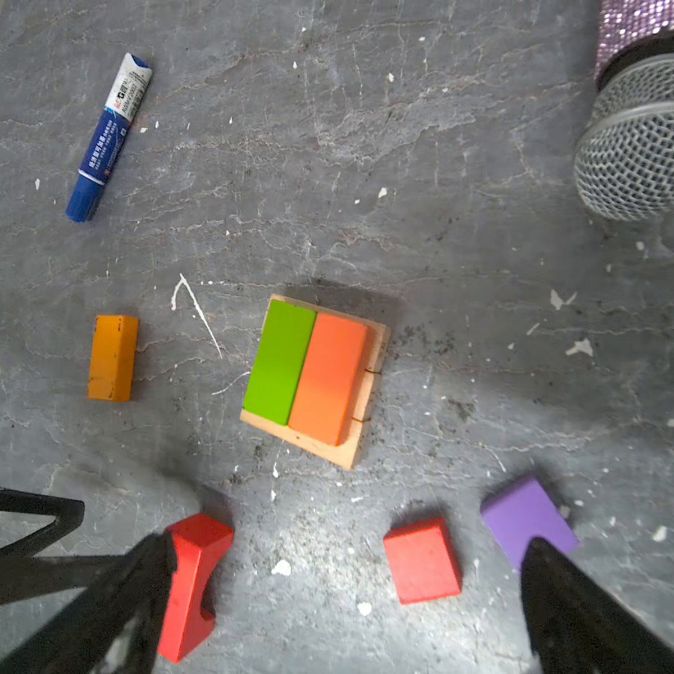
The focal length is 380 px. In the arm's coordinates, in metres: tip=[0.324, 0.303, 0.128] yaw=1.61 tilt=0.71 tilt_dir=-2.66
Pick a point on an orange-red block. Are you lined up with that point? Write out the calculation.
Orange-red block: at (333, 366)
Spot straight below the gripper: (420, 473)
Gap right in the image: about -0.037 m
Gap up in the image: about 0.052 m
Image right, in the arm's axes = (cos(yaw), sin(yaw)) = (cos(1.61), sin(1.61)) = (-0.039, 0.999)
Image up, in the arm's axes = (-sin(yaw), cos(yaw)) = (-0.999, -0.039)
Move = gap right * image right + gap up * image up = -0.037 * (-0.039, 0.999) + 0.052 * (-0.999, -0.039) = (-0.051, -0.039) m
Target = tip + move = (0.324, 0.303) + (-0.051, -0.039) = (0.273, 0.264) m
Distance to move = sqrt((-0.051)^2 + (-0.039)^2) = 0.064 m
Lined up (within 0.02 m)? 0.064 >= 0.02, so no
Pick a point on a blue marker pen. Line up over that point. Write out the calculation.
Blue marker pen: at (135, 73)
Spot straight below the gripper: (420, 473)
Gap right in the image: about -0.206 m
Gap up in the image: about 0.275 m
Image right, in the arm's axes = (cos(yaw), sin(yaw)) = (cos(1.61), sin(1.61)) = (-0.039, 0.999)
Image up, in the arm's axes = (-sin(yaw), cos(yaw)) = (-0.999, -0.039)
Move = gap right * image right + gap up * image up = -0.206 * (-0.039, 0.999) + 0.275 * (-0.999, -0.039) = (-0.267, -0.217) m
Target = tip + move = (0.324, 0.303) + (-0.267, -0.217) = (0.057, 0.086) m
Distance to move = sqrt((-0.267)^2 + (-0.217)^2) = 0.344 m
Already lined up (within 0.02 m)? 0.344 >= 0.02, so no
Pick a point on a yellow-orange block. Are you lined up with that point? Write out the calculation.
Yellow-orange block: at (117, 328)
Spot straight below the gripper: (420, 473)
Gap right in the image: about -0.211 m
Gap up in the image: about 0.086 m
Image right, in the arm's axes = (cos(yaw), sin(yaw)) = (cos(1.61), sin(1.61)) = (-0.039, 0.999)
Image up, in the arm's axes = (-sin(yaw), cos(yaw)) = (-0.999, -0.039)
Move = gap right * image right + gap up * image up = -0.211 * (-0.039, 0.999) + 0.086 * (-0.999, -0.039) = (-0.078, -0.214) m
Target = tip + move = (0.324, 0.303) + (-0.078, -0.214) = (0.246, 0.089) m
Distance to move = sqrt((-0.078)^2 + (-0.214)^2) = 0.228 m
Lined up (within 0.02 m)? 0.228 >= 0.02, so no
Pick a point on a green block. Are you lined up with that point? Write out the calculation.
Green block: at (288, 321)
Spot straight below the gripper: (420, 473)
Gap right in the image: about -0.063 m
Gap up in the image: about 0.077 m
Image right, in the arm's axes = (cos(yaw), sin(yaw)) = (cos(1.61), sin(1.61)) = (-0.039, 0.999)
Image up, in the arm's axes = (-sin(yaw), cos(yaw)) = (-0.999, -0.039)
Move = gap right * image right + gap up * image up = -0.063 * (-0.039, 0.999) + 0.077 * (-0.999, -0.039) = (-0.074, -0.066) m
Target = tip + move = (0.324, 0.303) + (-0.074, -0.066) = (0.250, 0.237) m
Distance to move = sqrt((-0.074)^2 + (-0.066)^2) = 0.099 m
Lined up (within 0.02 m)? 0.099 >= 0.02, so no
